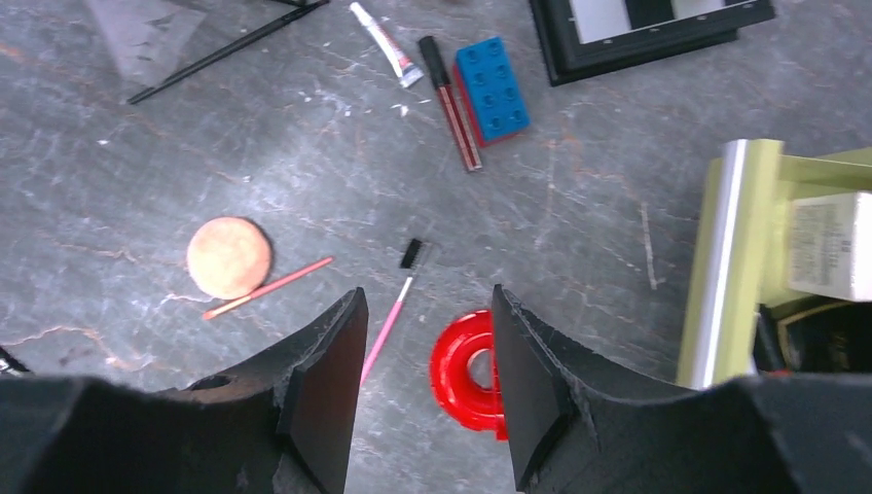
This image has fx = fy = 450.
> What's the spacing between the jaw tips and the dark lip gloss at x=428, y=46?
1. 9.5 in 2. 2.0 in 3. 0.9 in 4. 4.3 in
1
